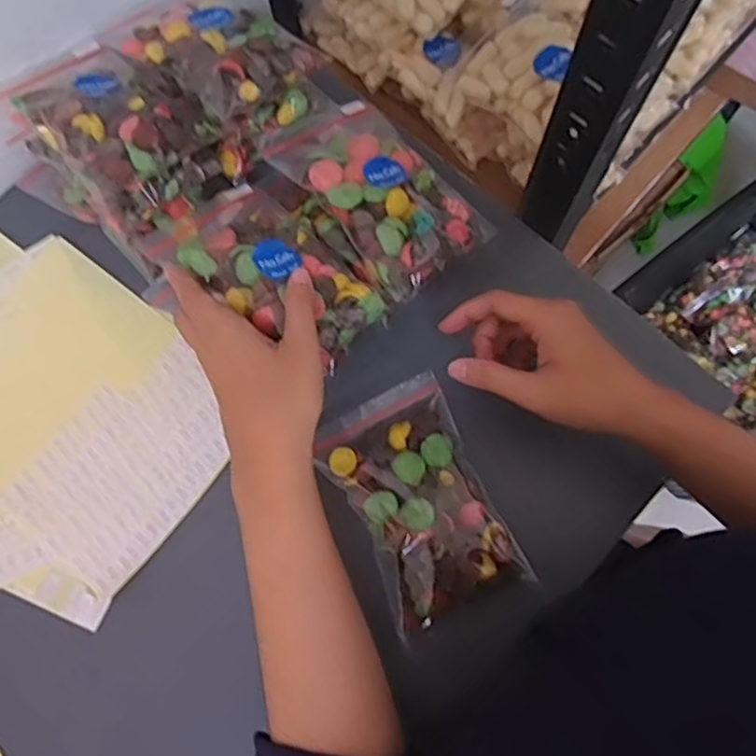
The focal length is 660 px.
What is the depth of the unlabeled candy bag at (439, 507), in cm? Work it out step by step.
Edges: (368, 400), (468, 603)
Real size ~ 14.0 cm
Size in the image = sqrt((468 - 368)**2 + (603 - 400)**2) = 226 px
Distance from the camera = focal length * real size / size in the image = 660 * 14.0 / 226 = 40.9 cm
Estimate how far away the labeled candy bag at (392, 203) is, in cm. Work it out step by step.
Edges: (320, 114), (448, 261)
Real size ~ 12.9 cm
Size in the image = sqrt((448 - 320)**2 + (261 - 114)**2) = 195 px
Distance from the camera = focal length * real size / size in the image = 660 * 12.9 / 195 = 43.7 cm
